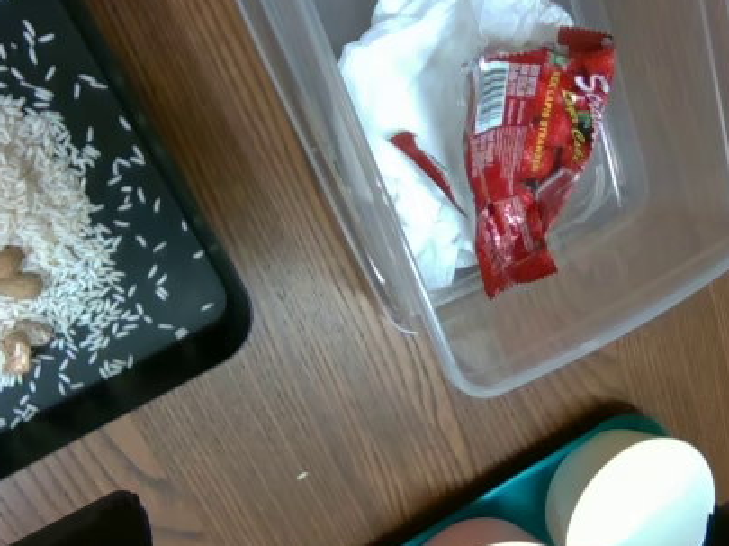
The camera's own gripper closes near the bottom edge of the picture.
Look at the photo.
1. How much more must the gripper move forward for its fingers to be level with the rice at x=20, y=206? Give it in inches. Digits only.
7.1
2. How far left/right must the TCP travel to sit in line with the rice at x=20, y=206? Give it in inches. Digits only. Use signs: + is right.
-7.1
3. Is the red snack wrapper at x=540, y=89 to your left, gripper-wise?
no
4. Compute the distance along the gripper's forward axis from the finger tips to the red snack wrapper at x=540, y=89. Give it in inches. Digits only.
8.6
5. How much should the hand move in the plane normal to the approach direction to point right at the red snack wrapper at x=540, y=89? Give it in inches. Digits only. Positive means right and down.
(2.1, -1.9)
